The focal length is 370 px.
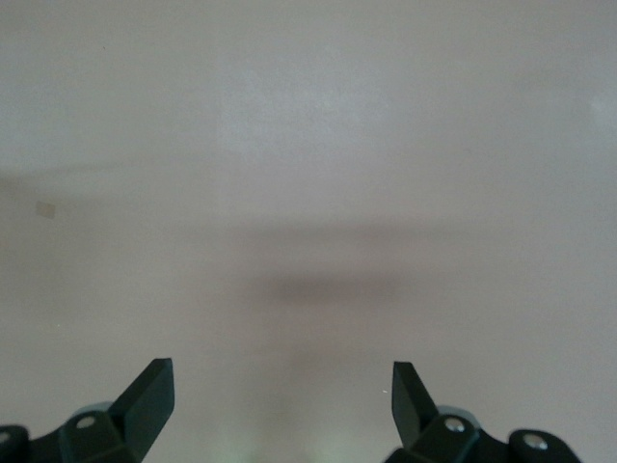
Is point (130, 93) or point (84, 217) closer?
point (130, 93)

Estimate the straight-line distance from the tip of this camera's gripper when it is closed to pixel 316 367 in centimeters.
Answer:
49.7

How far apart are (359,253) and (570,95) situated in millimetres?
386

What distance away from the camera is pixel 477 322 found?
2.011 feet

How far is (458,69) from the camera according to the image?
535 millimetres

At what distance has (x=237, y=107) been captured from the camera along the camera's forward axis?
54.8 cm

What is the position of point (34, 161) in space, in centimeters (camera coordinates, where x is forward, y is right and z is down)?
(56.6, -42.4, -10.9)

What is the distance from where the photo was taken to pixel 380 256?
0.591m

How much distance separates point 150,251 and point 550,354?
684 millimetres

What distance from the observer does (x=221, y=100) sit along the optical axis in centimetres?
54.6

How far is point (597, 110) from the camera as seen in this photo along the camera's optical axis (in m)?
0.544

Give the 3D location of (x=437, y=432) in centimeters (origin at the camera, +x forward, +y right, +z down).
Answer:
(10.3, 3.5, 5.5)

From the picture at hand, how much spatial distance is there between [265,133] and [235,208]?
0.403 ft

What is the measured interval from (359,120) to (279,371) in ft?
1.410

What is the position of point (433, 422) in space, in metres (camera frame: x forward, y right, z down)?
(0.109, 0.036, 0.056)

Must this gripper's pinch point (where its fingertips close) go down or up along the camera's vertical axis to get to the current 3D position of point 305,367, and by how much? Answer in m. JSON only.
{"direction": "down", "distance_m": 0.167}

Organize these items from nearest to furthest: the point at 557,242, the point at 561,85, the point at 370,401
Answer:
the point at 561,85
the point at 557,242
the point at 370,401

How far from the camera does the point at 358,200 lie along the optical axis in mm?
574

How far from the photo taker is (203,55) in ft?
1.750

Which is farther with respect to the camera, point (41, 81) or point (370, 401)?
point (370, 401)

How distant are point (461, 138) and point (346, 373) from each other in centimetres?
42.2

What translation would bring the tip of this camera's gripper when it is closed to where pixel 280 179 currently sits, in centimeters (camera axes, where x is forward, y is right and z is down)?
(40.5, -3.6, -14.0)

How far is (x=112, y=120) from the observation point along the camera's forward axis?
1.813ft

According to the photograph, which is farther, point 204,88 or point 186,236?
point 186,236

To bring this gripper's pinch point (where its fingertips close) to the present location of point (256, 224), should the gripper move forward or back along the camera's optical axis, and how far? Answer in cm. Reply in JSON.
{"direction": "forward", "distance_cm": 41.9}

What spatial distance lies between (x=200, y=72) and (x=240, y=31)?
8.2 cm

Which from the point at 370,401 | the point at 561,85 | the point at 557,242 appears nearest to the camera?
the point at 561,85
